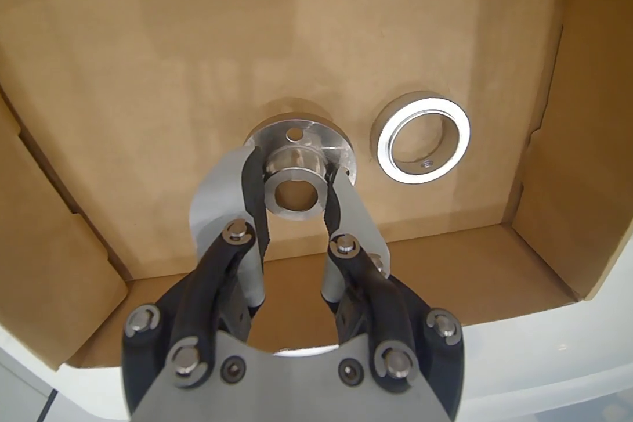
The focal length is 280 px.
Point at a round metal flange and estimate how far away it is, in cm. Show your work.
Pixel: (408, 108)
Opposite edges: (378, 162), (463, 111)
Span in pixels = √((463 - 378)² + (162 - 111)²) = 99 px
True span ≈ 4.9 cm
Distance from the camera = focal length × true span / span in pixels = 280 × 4.9 / 99 = 13.9 cm
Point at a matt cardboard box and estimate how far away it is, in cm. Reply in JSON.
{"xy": [119, 25], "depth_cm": 12.7}
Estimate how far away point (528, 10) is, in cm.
12.6
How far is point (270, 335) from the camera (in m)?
0.166
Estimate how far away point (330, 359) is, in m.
0.061
